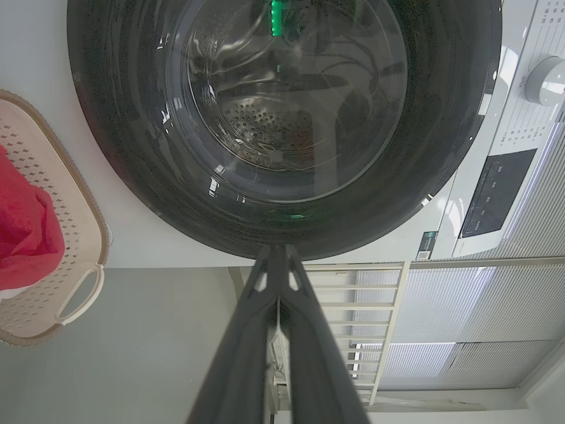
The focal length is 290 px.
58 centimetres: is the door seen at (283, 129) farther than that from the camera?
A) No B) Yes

A

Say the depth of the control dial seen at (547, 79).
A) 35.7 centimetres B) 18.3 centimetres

A

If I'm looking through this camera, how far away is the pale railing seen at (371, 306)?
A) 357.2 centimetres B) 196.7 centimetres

B

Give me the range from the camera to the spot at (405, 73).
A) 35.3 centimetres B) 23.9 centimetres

A

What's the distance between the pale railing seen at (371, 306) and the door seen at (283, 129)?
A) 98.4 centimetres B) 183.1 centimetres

B

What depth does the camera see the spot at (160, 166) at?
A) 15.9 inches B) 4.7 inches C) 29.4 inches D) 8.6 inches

A

